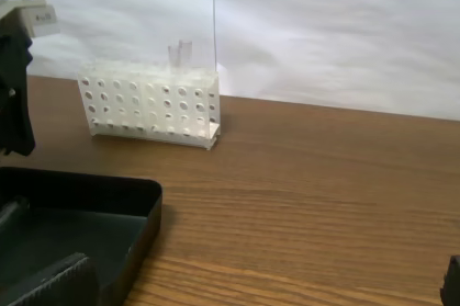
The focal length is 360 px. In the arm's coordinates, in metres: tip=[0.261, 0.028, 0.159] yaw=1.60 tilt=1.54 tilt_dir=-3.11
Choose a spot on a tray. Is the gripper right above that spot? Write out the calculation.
Tray: pixel (85, 239)
Going straight down, the gripper lands: below the image
Offset right in the image ≈ -0.173 m
Offset up in the image ≈ 0.185 m
Image right, in the arm's axes = (cos(yaw), sin(yaw)) = (cos(1.60), sin(1.60)) = (-0.029, 1.000)
Image up, in the arm's axes = (-sin(yaw), cos(yaw)) = (-1.000, -0.029)
Move = offset right · image right + offset up · image up = -0.173 · (-0.029, 1.000) + 0.185 · (-1.000, -0.029) = (-0.180, -0.178) m
Target = tip + move = (0.261, 0.028) + (-0.180, -0.178) = (0.081, -0.150) m
Length of the move = √((-0.180)² + (-0.178)²) = 0.253 m
Lined up (within 0.02 m)? 0.253 ≥ 0.02, so no
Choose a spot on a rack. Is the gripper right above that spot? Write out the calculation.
Rack: pixel (149, 104)
Going straight down, the gripper lands: below the image
Offset right in the image ≈ -0.162 m
Offset up in the image ≈ 0.379 m
Image right, in the arm's axes = (cos(yaw), sin(yaw)) = (cos(1.60), sin(1.60)) = (-0.029, 1.000)
Image up, in the arm's axes = (-sin(yaw), cos(yaw)) = (-1.000, -0.029)
Move = offset right · image right + offset up · image up = -0.162 · (-0.029, 1.000) + 0.379 · (-1.000, -0.029) = (-0.374, -0.173) m
Target = tip + move = (0.261, 0.028) + (-0.374, -0.173) = (-0.113, -0.145) m
Length of the move = √((-0.374)² + (-0.173)²) = 0.412 m
Lined up (within 0.02 m)? 0.412 ≥ 0.02, so no
